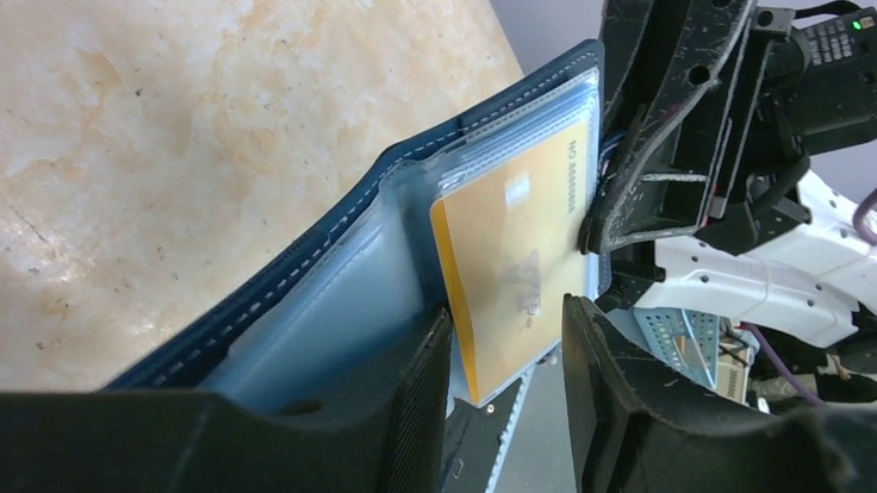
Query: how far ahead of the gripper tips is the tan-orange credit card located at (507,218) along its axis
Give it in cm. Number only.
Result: 1.0
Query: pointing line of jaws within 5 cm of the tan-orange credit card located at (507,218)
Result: yes
